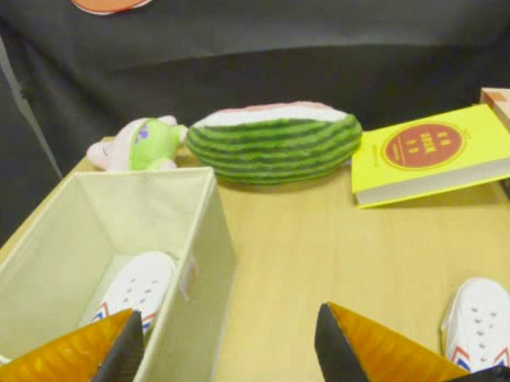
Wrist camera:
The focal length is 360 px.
[request] Suppose the yellow book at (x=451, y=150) gets packed so it sits right over the plush toy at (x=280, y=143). In the photo, does the yellow book move right or left?
[a] left
[b] right
[reply] [a]
[request] Slicing the image top to bottom at a point between the plush toy and the yellow book, would the plush toy be in the right or left half?
[a] left
[b] right
[reply] [a]
